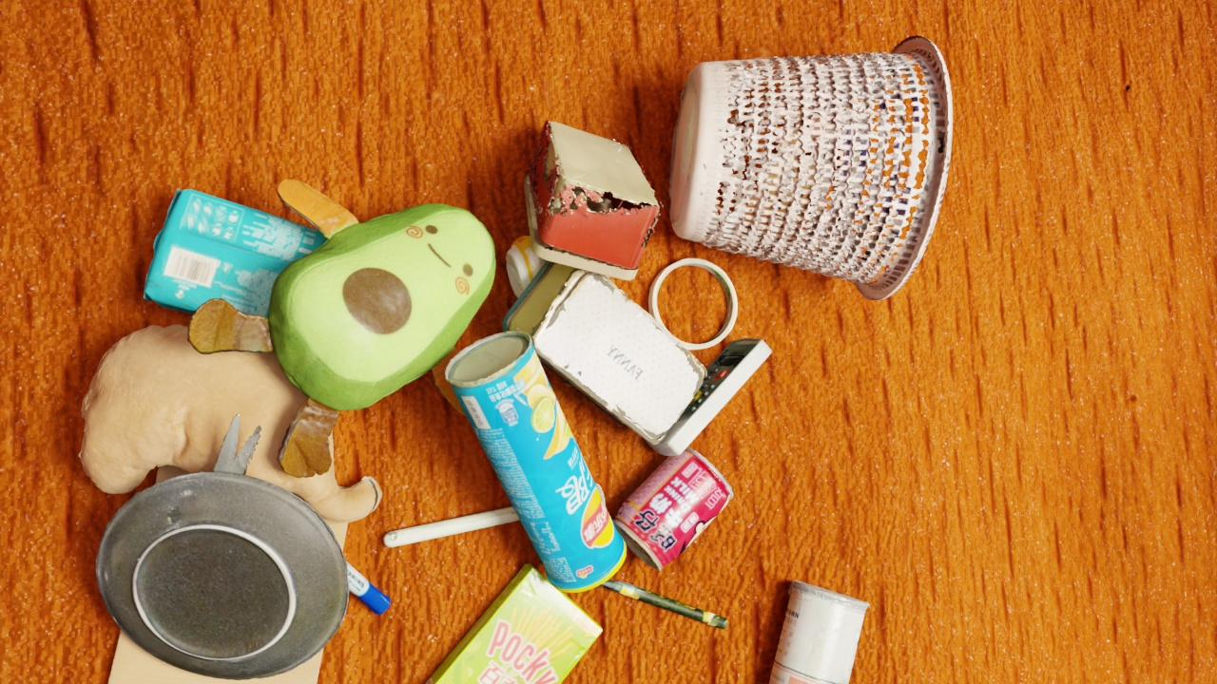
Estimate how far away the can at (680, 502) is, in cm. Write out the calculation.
Opposite edges: (713, 465), (630, 548)
True size across the line of sight: about 10.3 cm
Size in pixels = sqrt((713 - 630)^2 + (548 - 465)^2) = 117 px
Focal length: about 870 px
Depth = focal length * true size / size in pixels = 870 * 10.3 / 117 = 76.6 cm
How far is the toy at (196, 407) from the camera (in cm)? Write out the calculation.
Opposite edges: (79, 455), (382, 493)
True size across the line of sight: about 23.3 cm
Size in pixels = sqrt((382 - 79)^2 + (493 - 455)^2) = 305 px
Depth = focal length * true size / size in pixels = 870 * 23.3 / 305 = 66.5 cm
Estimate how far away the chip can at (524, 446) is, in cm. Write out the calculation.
Opposite edges: (480, 340), (595, 586)
True size across the line of sight: about 21.4 cm
Size in pixels = sqrt((595 - 480)^2 + (586 - 340)^2) = 272 px
Depth = focal length * true size / size in pixels = 870 * 21.4 / 272 = 68.4 cm
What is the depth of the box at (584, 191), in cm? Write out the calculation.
Opposite edges: (524, 178), (658, 219)
True size across the line of sight: about 11.3 cm
Size in pixels = sqrt((658 - 524)^2 + (219 - 178)^2) = 140 px
Depth = focal length * true size / size in pixels = 870 * 11.3 / 140 = 70.2 cm
